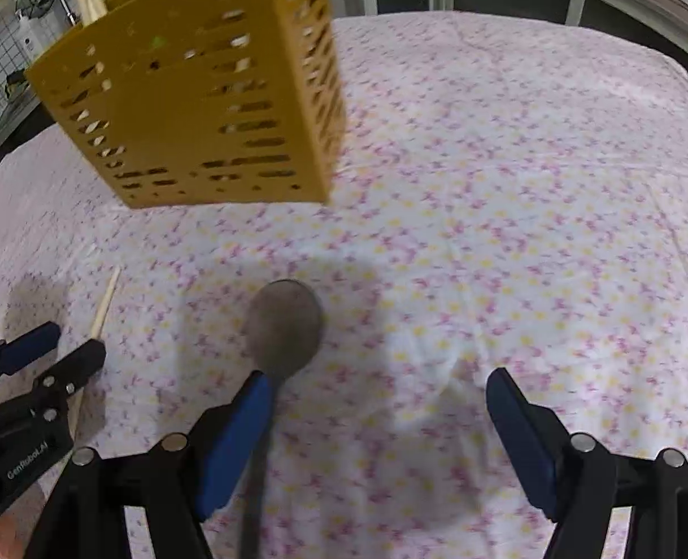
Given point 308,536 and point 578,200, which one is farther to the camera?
point 578,200

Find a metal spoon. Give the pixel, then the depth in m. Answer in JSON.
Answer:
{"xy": [282, 332], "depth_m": 0.154}

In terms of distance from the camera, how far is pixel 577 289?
138mm

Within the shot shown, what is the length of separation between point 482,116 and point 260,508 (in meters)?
0.25

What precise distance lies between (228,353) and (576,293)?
16.6 centimetres

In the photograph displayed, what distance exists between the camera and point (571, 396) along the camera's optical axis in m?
0.12

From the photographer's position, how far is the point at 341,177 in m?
0.19

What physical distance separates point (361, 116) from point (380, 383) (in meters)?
0.16

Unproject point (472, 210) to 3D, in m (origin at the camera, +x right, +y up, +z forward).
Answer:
(0.065, 0.035, 0.166)

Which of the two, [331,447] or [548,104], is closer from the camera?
[331,447]

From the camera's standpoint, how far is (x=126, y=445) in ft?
0.46

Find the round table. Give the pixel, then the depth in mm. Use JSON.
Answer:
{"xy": [545, 246], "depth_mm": 151}

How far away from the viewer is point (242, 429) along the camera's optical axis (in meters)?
0.09

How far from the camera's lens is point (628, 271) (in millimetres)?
136

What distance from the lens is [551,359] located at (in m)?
0.13

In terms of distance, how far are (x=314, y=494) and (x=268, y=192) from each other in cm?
14.9

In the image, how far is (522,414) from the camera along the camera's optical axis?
82 mm

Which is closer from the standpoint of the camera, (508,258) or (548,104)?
(508,258)

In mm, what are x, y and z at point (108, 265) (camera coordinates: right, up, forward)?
(-155, 9, 190)
